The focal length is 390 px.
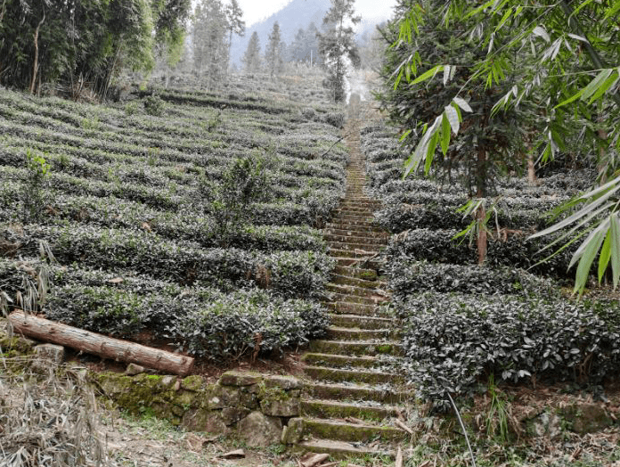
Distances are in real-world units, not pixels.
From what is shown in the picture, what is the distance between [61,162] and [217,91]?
24182mm

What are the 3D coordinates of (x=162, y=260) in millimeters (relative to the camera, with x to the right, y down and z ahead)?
(-2514, 462, 6788)

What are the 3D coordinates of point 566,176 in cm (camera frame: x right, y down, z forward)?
(867, -192, 1305)

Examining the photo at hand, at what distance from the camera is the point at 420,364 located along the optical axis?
460cm

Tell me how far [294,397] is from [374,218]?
20.5ft

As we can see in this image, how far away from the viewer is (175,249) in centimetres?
695

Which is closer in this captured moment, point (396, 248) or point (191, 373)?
point (191, 373)

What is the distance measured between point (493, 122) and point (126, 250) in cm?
651

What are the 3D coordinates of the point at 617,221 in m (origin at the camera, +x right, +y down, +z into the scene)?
(0.97, -0.04, 1.21)

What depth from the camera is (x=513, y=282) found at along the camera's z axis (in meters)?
6.55

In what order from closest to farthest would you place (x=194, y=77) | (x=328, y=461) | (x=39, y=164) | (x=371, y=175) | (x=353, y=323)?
(x=328, y=461), (x=353, y=323), (x=39, y=164), (x=371, y=175), (x=194, y=77)

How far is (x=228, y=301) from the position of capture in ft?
18.2

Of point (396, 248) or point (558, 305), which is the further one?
point (396, 248)

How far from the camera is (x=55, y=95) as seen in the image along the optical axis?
19534mm

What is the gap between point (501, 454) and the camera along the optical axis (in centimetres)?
378

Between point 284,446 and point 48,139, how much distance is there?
13.4 metres

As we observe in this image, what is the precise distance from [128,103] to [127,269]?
1824 centimetres

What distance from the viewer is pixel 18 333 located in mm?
4872

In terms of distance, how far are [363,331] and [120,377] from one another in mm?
3252

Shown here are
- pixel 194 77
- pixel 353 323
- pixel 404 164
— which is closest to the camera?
pixel 404 164

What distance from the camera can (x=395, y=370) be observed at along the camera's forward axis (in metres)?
5.10

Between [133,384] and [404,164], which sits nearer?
[404,164]

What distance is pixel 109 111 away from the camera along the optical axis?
19.2 meters
